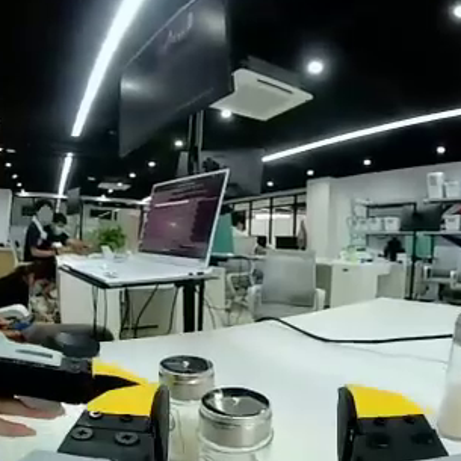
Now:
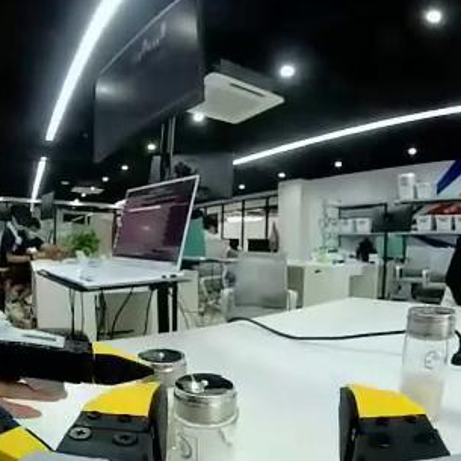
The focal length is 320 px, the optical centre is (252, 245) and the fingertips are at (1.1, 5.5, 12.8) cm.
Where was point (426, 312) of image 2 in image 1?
out of view
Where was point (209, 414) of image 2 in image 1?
[240, 437]
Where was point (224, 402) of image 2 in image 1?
[258, 424]
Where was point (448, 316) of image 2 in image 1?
out of view
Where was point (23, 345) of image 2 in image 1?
[16, 362]
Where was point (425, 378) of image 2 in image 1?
out of view
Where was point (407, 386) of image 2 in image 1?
[450, 397]
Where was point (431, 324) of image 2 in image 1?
out of view
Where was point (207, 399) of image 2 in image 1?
[239, 421]
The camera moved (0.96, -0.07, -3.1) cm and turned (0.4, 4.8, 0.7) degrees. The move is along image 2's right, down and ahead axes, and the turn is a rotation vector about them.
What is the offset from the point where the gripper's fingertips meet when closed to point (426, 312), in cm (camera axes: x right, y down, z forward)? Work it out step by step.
Match in image 1: out of view, so can't triangulate
Depth ≈ 28.6 cm
Right of the camera ≈ 17.7 cm
Down from the camera ≈ 6.8 cm
Offset = (right, down, depth) − fingertips = (17.7, 6.8, 28.6) − (1.1, 5.5, 12.8) = (16.6, 1.3, 15.8) cm
Would closing now pinch that exact spot? no
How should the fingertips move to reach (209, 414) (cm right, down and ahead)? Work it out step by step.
Match in image 1: (240, 437)
Lens distortion: too large to triangulate
Depth ≈ 18.8 cm
Right of the camera ≈ -2.9 cm
Down from the camera ≈ 11.2 cm
Offset = (right, down, depth) − fingertips = (-2.9, 11.2, 18.8) − (1.1, 5.5, 12.8) = (-4.0, 5.7, 6.0) cm
Would closing now pinch that exact spot? no
